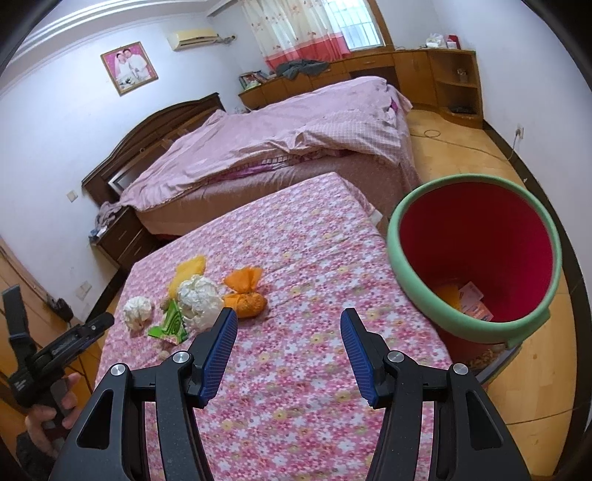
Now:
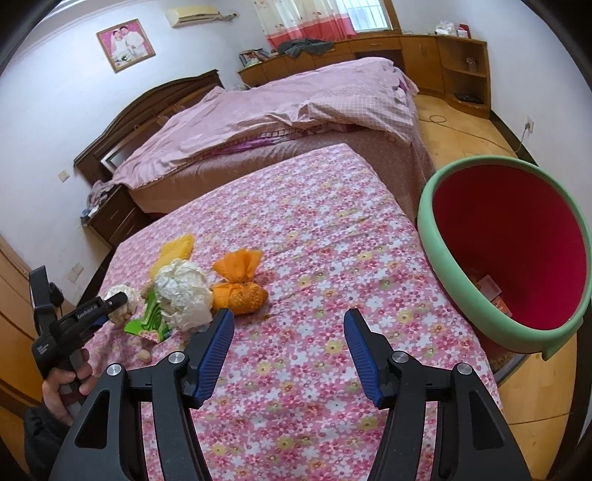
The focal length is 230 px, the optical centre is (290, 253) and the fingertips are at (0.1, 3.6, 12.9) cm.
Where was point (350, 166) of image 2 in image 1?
[336, 194]
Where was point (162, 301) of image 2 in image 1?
[184, 308]
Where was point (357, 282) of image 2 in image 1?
[335, 289]
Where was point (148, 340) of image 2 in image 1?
[168, 343]
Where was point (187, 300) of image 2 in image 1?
[205, 305]
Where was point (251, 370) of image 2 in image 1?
[254, 360]
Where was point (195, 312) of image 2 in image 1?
[211, 315]
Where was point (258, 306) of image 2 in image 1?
[259, 310]
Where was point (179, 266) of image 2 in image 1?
[198, 280]
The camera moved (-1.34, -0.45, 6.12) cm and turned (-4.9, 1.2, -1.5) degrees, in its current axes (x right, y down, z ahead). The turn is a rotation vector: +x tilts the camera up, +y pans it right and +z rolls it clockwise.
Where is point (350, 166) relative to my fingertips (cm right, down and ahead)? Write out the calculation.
Match in image 1: (336, 194)
Lens distortion: too large to triangulate
Depth by eye ≈ 30.9 cm
Right of the camera ≈ 8.6 cm
Down from the camera ≈ -12.6 cm
Offset = (right, down, depth) - fingertips = (8.6, -12.6, 30.9) - (0.1, 3.6, 12.9) = (8.5, -16.2, 18.0) cm
Between the fingers? no
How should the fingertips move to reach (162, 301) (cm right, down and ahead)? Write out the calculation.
Match in image 1: (184, 308)
Lens distortion: too large to triangulate
Depth by eye ≈ 18.7 cm
Right of the camera ≈ -11.9 cm
Down from the camera ≈ 4.5 cm
Offset = (right, down, depth) - fingertips = (-11.9, 4.5, 18.7) - (0.1, 3.6, 12.9) = (-12.0, 0.9, 5.8) cm
Between the fingers? no
